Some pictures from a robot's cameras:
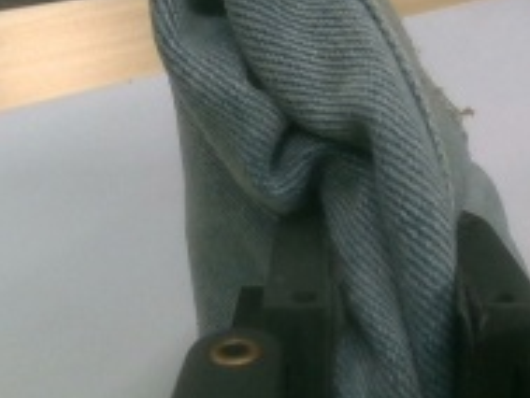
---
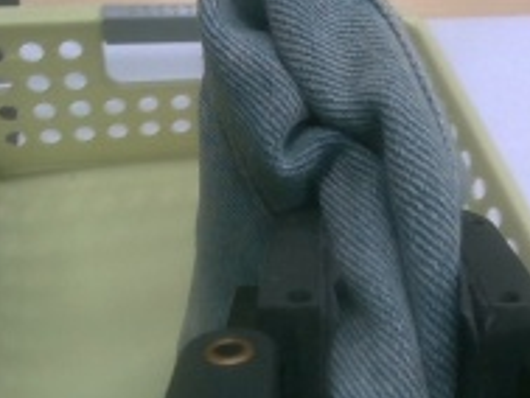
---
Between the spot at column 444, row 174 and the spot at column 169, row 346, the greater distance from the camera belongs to the spot at column 169, row 346.
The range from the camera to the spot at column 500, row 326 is 7.3 centimetres.
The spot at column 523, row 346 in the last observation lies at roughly 7.3 centimetres from the camera.
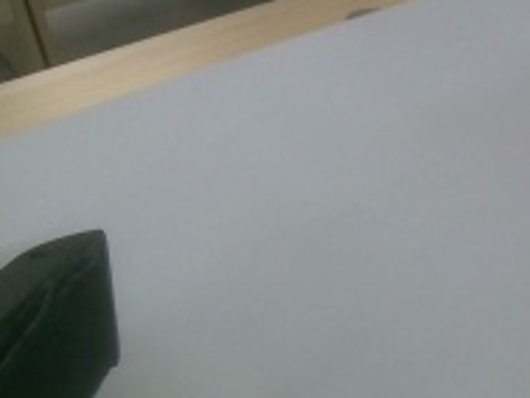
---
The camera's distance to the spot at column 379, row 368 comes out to 25.5 centimetres.
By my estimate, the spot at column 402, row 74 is 42.6 centimetres from the camera.
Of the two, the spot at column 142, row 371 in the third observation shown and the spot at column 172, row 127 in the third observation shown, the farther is the spot at column 172, row 127 in the third observation shown.
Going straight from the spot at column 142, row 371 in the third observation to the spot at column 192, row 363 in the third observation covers 2.1 centimetres.
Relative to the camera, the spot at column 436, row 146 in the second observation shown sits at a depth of 8.9 centimetres.
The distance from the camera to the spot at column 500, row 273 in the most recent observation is 29.0 centimetres.
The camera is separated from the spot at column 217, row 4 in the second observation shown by 9.9 centimetres.
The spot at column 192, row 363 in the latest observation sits 26.1 centimetres from the camera.
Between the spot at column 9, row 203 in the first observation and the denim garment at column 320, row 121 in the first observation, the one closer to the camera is the denim garment at column 320, row 121 in the first observation.
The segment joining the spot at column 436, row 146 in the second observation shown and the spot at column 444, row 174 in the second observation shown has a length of 0.4 centimetres.
